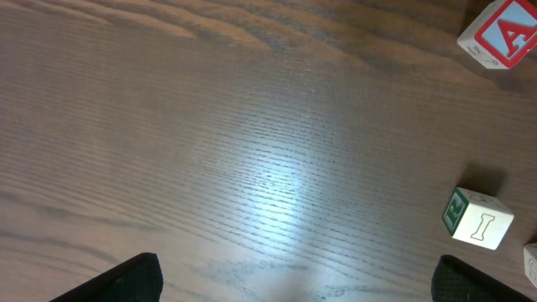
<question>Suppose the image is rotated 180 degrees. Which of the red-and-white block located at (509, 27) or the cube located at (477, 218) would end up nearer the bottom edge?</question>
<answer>the red-and-white block</answer>
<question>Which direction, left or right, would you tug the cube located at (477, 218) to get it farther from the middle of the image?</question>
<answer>right</answer>
